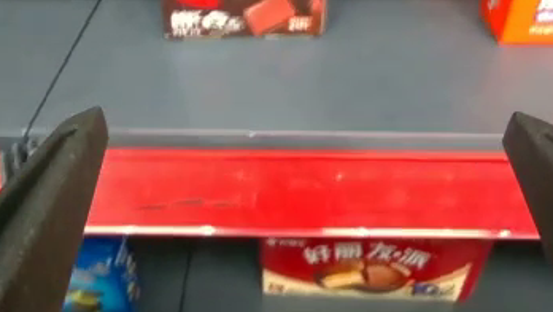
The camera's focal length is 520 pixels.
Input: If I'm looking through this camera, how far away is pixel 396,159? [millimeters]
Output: Close to 238 millimeters.
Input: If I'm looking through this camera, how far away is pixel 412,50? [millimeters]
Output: Close to 297 millimeters.
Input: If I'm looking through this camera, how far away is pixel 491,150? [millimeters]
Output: Close to 243 millimeters.
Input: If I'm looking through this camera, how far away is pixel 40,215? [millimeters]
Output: Close to 90 millimeters.
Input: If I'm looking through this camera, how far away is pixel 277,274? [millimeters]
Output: Close to 662 millimeters.
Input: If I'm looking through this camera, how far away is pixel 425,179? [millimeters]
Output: Close to 241 millimeters.
